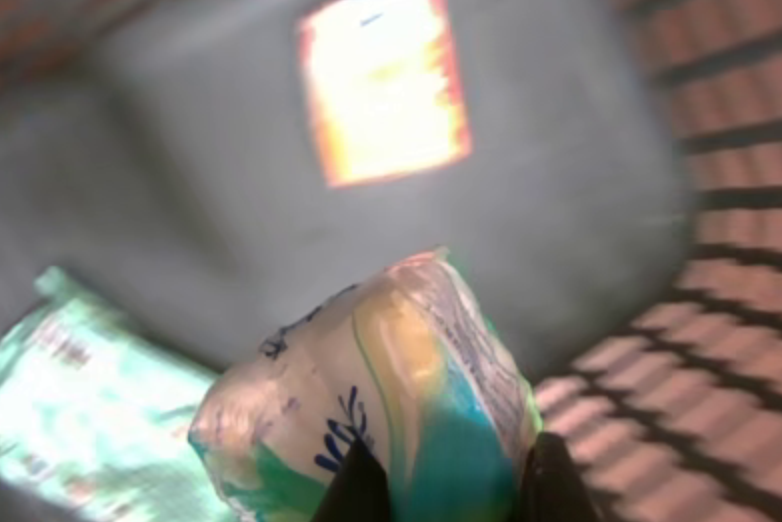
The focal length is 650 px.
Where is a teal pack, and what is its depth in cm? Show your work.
Location: (71, 423)
Edges: (65, 506), (169, 354)
Size in pixels = sqrt((169 - 65)^2 + (506 - 354)^2) = 184 px
Physical size: about 7.6 cm
Distance = focal length * physical size / size in pixels = 650 * 7.6 / 184 = 26.8 cm
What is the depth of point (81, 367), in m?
0.27
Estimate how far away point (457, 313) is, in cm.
9.1
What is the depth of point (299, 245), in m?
0.30
